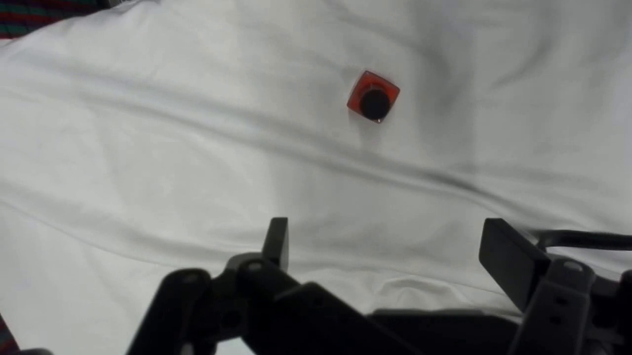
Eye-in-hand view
The white tablecloth seen at x=163, y=196: less than 50 centimeters from camera?
A) No
B) Yes
B
How much larger is the depth of pixel x=319, y=262 than that of pixel x=607, y=337?
A) 21.6 centimeters
B) 45.6 centimeters
A
Quick one: pixel x=137, y=28 or pixel x=153, y=187, which is farther out from the camera?
A) pixel x=153, y=187
B) pixel x=137, y=28
A
Could you check if pixel x=50, y=324 is closer to the camera than 60 centimeters?
A) No
B) Yes
B
Give me the range from the camera to pixel x=137, y=215.
A) 18.3 centimeters
B) 33.8 centimeters
B
